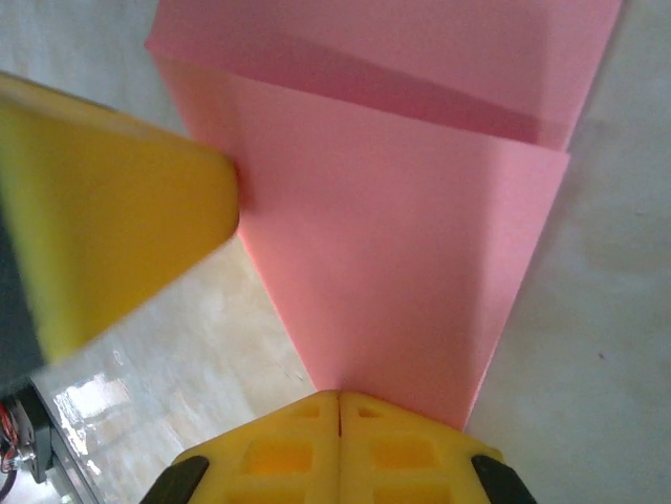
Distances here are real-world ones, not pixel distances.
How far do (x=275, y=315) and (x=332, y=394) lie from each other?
2.7 centimetres

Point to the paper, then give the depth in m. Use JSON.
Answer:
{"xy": [398, 273], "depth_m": 0.076}

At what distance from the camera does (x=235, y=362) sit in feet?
0.39

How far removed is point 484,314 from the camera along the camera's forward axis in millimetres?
68

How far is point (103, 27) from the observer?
0.13 m

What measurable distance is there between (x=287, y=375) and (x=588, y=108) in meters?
0.09

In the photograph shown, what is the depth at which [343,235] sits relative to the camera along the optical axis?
82 millimetres

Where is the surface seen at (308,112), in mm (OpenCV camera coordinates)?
(-5, -28, 82)

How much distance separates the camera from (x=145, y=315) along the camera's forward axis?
15.3 centimetres

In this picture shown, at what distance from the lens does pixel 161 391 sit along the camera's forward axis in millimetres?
156

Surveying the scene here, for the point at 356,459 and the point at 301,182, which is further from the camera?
the point at 301,182

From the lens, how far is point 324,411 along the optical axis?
0.08m

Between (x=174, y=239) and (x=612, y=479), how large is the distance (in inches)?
3.04

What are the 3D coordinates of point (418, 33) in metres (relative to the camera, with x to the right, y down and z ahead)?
(0.013, -0.035, 0.065)

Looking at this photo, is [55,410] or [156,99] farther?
[55,410]

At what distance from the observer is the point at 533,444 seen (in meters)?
0.07

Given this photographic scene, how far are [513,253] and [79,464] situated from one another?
11.83 inches

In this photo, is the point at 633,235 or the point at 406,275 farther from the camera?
the point at 406,275
